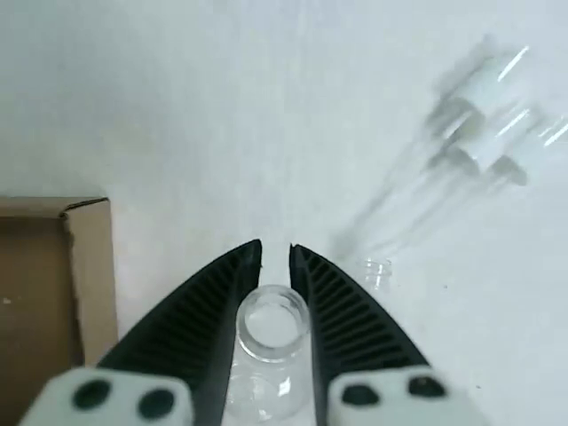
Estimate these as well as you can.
Find the depth of pixel column 30, row 232. Use metres. -> ~0.214 m
So how far away from us is pixel column 209, row 292 in this picture? Use metres. -> ~0.110 m
In this picture, how far from the camera is pixel column 444, row 216? Use metres. -> ~0.228 m
distance camera pixel column 28, row 52
Use metres. -> ~0.204 m
Tell me the distance between the camera and pixel column 405, row 119. Use metres. -> ~0.219 m
Is pixel column 510, row 363 at less than 0.6 m from the camera? True or false? -> true
how far pixel column 510, row 363 from pixel column 483, row 357
Use metres. -> ~0.018 m
